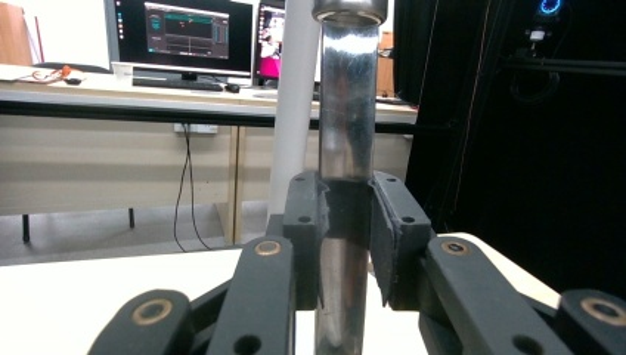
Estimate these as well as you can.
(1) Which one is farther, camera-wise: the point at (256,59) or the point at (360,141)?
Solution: the point at (256,59)
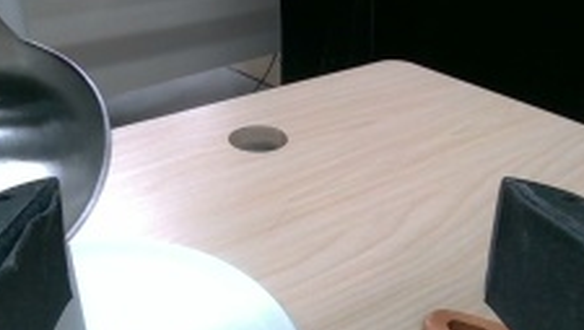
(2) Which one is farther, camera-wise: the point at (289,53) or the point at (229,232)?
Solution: the point at (289,53)
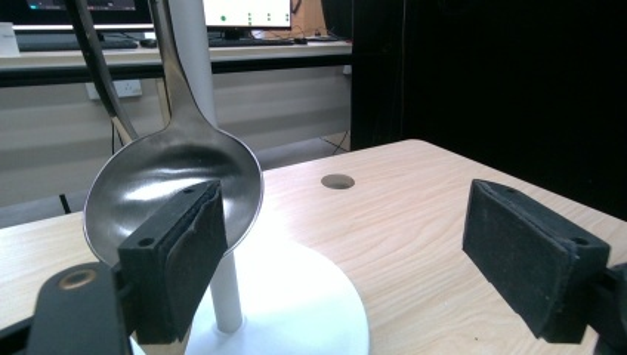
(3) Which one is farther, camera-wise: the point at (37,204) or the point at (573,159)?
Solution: the point at (37,204)
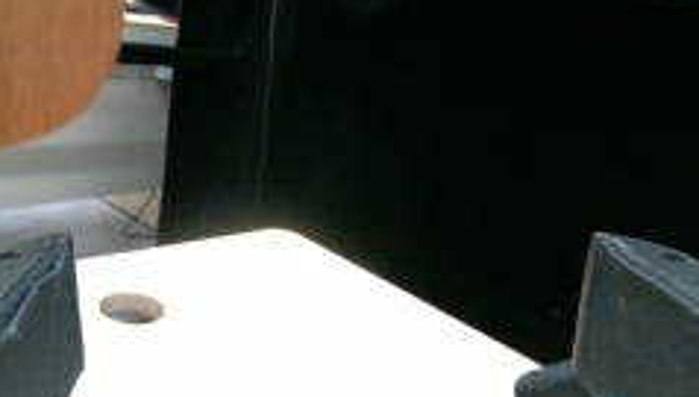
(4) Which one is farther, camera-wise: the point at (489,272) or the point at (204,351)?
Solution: the point at (489,272)
